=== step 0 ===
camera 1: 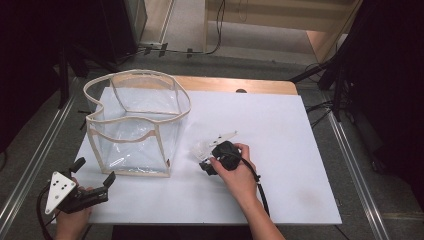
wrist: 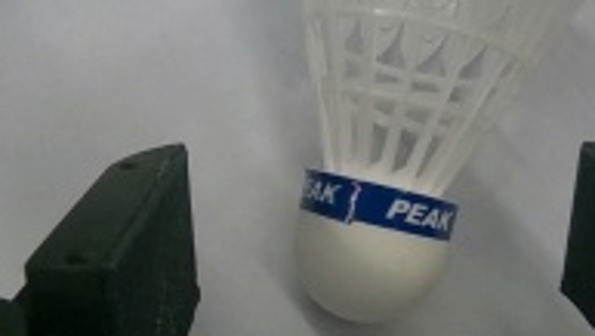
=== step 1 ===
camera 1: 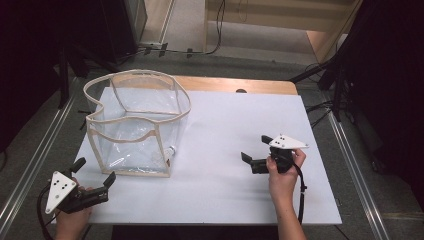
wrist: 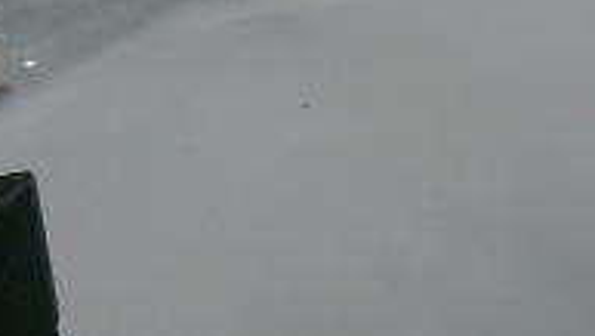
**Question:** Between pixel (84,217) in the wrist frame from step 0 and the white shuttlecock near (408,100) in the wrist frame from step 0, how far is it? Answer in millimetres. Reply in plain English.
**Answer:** The vector from the white shuttlecock near (408,100) in the wrist frame from step 0 to pixel (84,217) in the wrist frame from step 0 has a length of 49 millimetres.

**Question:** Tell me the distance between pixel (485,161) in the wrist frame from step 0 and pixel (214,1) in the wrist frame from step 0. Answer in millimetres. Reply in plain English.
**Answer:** The vector from pixel (485,161) in the wrist frame from step 0 to pixel (214,1) in the wrist frame from step 0 has a length of 68 millimetres.

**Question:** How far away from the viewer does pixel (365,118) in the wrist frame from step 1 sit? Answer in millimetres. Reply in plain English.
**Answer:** The range from the camera to pixel (365,118) in the wrist frame from step 1 is 255 millimetres.

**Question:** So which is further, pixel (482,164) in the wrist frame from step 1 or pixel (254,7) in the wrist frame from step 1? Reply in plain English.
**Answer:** Measured from the camera, the farther of pixel (482,164) in the wrist frame from step 1 and pixel (254,7) in the wrist frame from step 1 is pixel (254,7) in the wrist frame from step 1.

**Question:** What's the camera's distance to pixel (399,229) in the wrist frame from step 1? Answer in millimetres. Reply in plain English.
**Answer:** The distance from the camera to pixel (399,229) in the wrist frame from step 1 is 213 millimetres.

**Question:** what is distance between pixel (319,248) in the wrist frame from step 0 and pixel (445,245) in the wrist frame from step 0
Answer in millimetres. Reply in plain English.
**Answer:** The actual distance between pixel (319,248) in the wrist frame from step 0 and pixel (445,245) in the wrist frame from step 0 is close to 20 millimetres.

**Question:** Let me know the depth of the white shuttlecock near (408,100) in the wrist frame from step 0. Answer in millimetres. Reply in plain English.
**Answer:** The z-distance from the camera to the white shuttlecock near (408,100) in the wrist frame from step 0 is 100 millimetres.

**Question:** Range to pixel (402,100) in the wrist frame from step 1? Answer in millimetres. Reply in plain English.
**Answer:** Pixel (402,100) in the wrist frame from step 1 appears at a camera distance of 260 millimetres.

